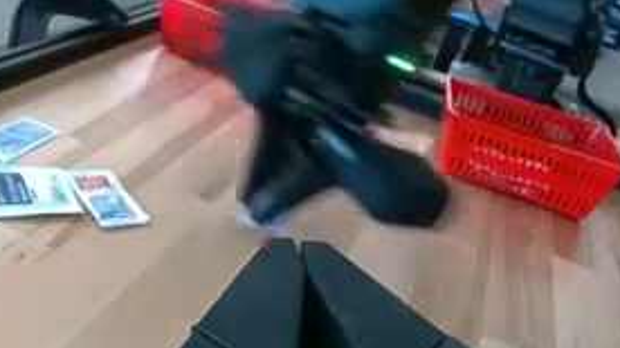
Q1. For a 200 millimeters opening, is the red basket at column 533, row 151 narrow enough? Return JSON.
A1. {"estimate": true}

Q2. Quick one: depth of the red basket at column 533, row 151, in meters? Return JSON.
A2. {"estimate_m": 0.572}

